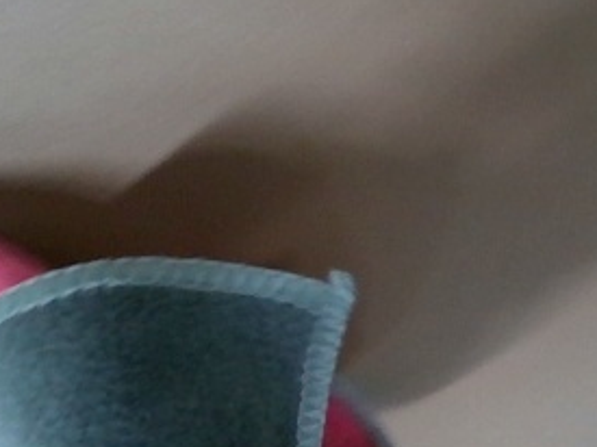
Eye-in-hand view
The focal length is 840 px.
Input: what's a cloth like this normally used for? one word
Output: Cleaning
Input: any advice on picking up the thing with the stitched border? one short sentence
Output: Pinch it gently by the edge so it doesn't slip or bunch up.
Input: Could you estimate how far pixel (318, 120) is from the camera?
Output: Approx. 19.7 centimeters
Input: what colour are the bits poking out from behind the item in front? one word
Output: Pink
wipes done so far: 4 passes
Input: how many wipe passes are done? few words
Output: 4 passes
